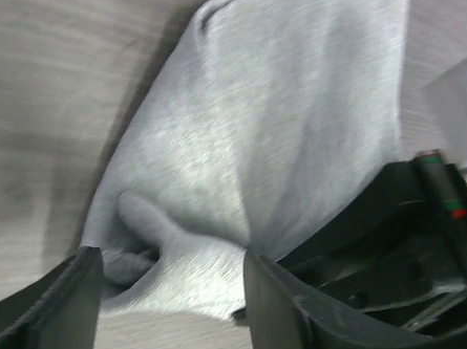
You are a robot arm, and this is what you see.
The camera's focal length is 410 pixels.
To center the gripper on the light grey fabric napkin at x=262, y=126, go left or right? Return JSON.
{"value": "right"}
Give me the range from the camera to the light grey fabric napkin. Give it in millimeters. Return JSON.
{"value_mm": 227}
